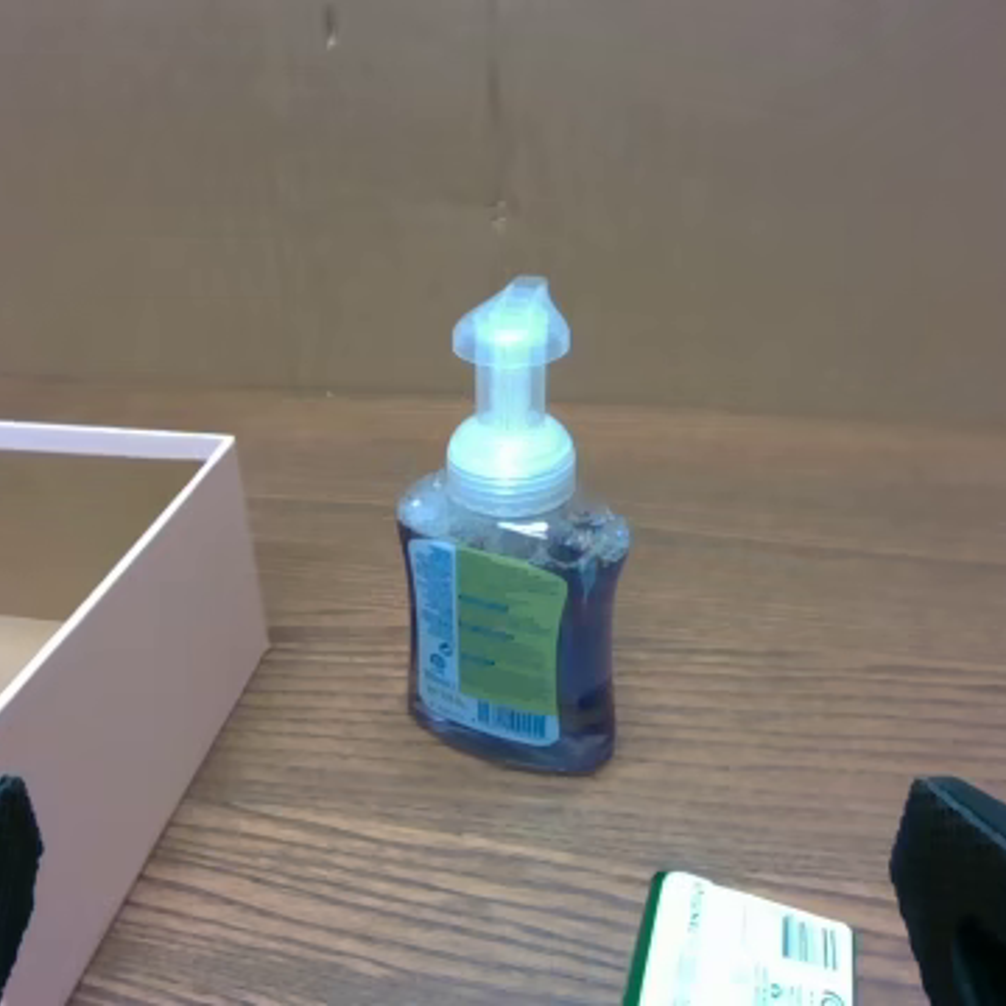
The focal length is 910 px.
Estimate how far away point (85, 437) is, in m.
0.368
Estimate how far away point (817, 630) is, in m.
0.405
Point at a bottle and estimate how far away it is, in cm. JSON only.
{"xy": [512, 543], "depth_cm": 29.2}
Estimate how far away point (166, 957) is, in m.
0.275
